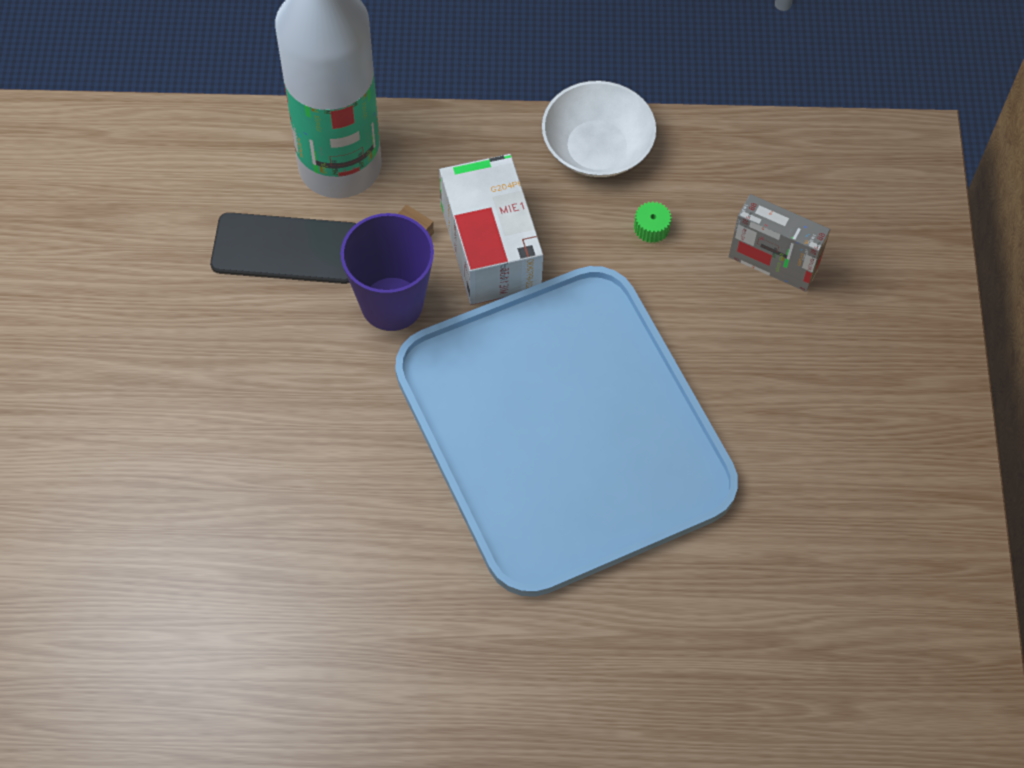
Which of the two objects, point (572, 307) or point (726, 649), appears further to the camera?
point (572, 307)

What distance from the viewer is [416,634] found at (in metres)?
1.669

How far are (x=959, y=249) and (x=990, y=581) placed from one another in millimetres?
366

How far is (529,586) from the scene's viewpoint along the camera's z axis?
5.503ft

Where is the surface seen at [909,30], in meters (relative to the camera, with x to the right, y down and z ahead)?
(0.665, -0.591, 3.032)

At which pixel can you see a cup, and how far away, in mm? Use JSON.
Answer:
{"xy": [388, 266], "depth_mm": 1825}

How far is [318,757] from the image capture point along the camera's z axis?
1615 millimetres

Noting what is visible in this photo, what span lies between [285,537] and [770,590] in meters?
0.458

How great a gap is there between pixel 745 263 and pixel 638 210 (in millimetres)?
122

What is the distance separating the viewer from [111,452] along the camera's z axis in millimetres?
1750

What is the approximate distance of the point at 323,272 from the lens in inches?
72.31

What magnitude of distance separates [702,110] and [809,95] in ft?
3.524

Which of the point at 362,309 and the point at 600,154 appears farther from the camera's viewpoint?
the point at 600,154

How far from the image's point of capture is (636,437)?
1.762 meters

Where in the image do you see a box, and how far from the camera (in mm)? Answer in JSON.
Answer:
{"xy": [778, 242], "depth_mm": 1794}

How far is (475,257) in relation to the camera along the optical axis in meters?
1.777

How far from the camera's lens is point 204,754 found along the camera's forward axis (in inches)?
63.56

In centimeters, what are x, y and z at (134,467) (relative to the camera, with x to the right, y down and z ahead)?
(-36.3, 8.0, 174.3)
